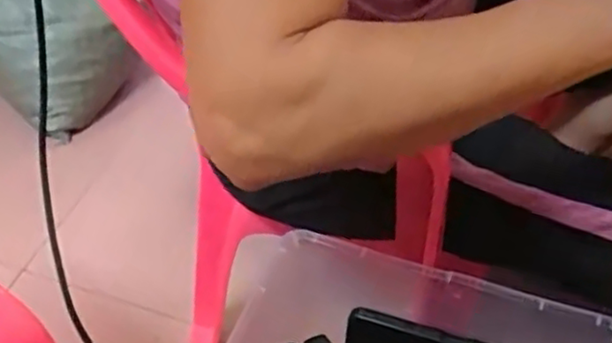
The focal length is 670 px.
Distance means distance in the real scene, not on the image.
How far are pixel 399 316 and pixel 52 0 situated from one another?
877mm

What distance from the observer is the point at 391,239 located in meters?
0.595

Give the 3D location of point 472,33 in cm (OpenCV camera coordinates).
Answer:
(9.0, -7.4, 36.0)

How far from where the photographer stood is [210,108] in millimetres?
352

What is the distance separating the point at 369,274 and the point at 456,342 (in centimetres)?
10.0

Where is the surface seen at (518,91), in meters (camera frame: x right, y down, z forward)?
(0.116, -0.043, 0.361)

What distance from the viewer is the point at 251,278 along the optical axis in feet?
2.536

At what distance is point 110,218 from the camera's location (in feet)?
3.740

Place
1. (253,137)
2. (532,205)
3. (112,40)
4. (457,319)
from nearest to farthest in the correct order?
(253,137)
(532,205)
(457,319)
(112,40)

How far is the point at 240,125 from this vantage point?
0.347m

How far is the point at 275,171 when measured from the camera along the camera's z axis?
36.3 cm

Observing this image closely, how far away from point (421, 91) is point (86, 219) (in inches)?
35.91

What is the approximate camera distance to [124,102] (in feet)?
3.807

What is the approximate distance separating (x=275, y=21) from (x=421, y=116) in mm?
91

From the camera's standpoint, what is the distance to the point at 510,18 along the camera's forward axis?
0.363 m

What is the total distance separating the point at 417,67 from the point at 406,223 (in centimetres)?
24.9

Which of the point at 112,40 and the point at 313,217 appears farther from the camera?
the point at 112,40

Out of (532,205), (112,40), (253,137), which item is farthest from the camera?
(112,40)

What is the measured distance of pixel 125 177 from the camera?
45.24 inches

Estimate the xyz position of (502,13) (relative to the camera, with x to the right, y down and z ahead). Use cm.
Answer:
(10.9, -8.7, 36.8)

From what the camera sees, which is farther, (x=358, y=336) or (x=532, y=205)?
(x=358, y=336)

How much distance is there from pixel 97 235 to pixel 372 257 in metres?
0.688
